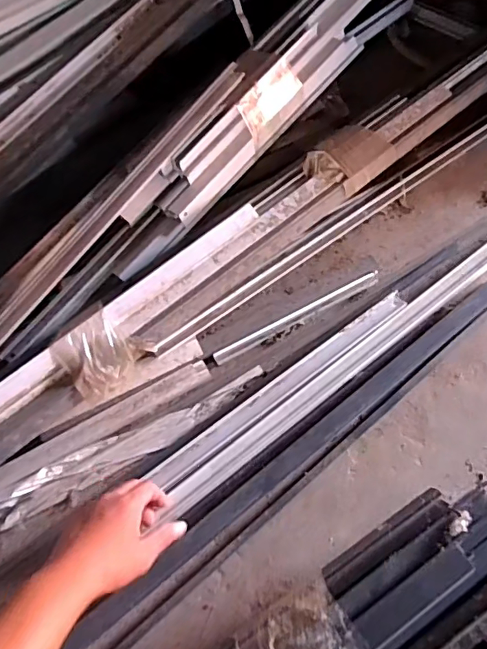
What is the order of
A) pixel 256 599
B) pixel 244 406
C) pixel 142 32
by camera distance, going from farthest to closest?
1. pixel 142 32
2. pixel 244 406
3. pixel 256 599

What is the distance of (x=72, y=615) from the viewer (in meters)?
0.46

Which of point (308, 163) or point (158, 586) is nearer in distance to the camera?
point (158, 586)

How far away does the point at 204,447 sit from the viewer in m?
0.65

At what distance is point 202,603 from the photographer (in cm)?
58.6

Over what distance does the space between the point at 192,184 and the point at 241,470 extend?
0.39m

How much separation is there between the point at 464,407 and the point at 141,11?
0.75 metres

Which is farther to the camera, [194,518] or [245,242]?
[245,242]

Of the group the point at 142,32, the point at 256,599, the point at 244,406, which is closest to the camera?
the point at 256,599

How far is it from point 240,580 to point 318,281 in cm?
40.2

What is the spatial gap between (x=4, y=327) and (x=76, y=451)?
7.34 inches

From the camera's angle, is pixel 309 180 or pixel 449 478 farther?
pixel 309 180

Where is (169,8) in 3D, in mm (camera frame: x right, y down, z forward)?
(-109, -479, 753)

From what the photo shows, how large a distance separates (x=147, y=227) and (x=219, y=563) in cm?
45.4

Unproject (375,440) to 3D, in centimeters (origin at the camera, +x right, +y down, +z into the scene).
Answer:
(17.3, 15.1, 63.7)

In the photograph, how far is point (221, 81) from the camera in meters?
0.68

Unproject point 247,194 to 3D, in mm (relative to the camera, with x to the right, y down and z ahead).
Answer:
(8, -204, 776)

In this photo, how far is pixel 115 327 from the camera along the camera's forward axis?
638mm

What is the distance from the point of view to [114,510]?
53.1cm

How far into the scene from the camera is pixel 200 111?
677mm

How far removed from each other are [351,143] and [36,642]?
0.69 meters

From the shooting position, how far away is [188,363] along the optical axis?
27.19 inches

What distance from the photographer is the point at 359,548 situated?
503mm
